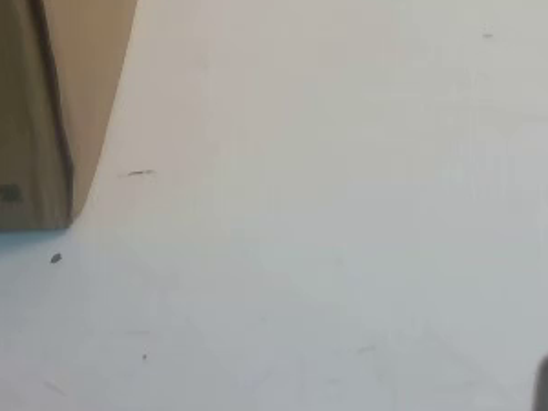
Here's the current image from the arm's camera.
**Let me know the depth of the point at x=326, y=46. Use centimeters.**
40.9 cm

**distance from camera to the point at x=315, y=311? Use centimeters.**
31.5 cm

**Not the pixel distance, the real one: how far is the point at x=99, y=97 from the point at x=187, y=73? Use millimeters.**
53 mm

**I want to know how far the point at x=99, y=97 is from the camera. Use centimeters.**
36.1 cm

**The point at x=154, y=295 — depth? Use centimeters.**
32.3 cm

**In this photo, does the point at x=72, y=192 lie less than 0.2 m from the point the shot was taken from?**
No

